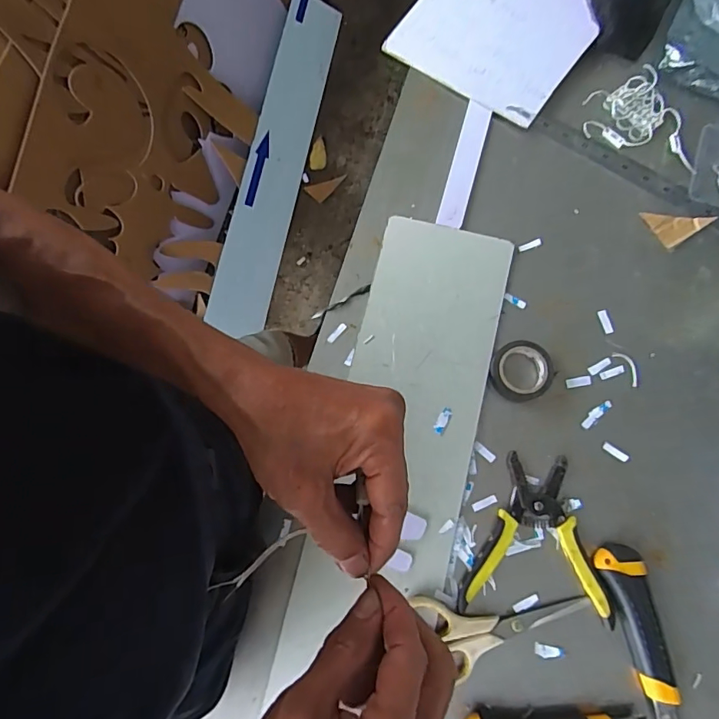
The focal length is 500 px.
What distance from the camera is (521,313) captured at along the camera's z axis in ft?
1.74

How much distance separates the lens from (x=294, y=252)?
1.36 meters

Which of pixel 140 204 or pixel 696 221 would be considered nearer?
pixel 696 221

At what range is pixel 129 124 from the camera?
3.346ft

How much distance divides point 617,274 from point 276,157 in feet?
3.68

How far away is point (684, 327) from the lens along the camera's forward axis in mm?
530

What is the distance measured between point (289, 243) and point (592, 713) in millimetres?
1191

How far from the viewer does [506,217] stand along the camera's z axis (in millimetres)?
547

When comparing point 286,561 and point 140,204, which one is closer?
point 286,561

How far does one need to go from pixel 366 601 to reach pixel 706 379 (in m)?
0.45

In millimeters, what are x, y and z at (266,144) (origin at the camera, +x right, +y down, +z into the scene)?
(-257, -596, 1381)

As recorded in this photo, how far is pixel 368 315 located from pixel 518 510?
245mm

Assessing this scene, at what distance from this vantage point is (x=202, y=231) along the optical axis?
4.197 feet

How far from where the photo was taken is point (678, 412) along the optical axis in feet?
1.66

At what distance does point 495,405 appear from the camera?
1.665ft

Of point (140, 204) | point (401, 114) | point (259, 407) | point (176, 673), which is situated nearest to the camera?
point (259, 407)

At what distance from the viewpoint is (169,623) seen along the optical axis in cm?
27.7

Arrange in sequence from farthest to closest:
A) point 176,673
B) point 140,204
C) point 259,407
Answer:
point 140,204, point 176,673, point 259,407

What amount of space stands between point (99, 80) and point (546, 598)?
111.0 centimetres

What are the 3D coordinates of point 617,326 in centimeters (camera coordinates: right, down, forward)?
(27.2, -3.5, 52.5)

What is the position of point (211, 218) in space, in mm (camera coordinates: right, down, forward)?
(-386, -368, 1297)

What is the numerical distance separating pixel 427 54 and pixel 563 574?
0.59m

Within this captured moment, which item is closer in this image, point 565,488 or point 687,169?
point 565,488
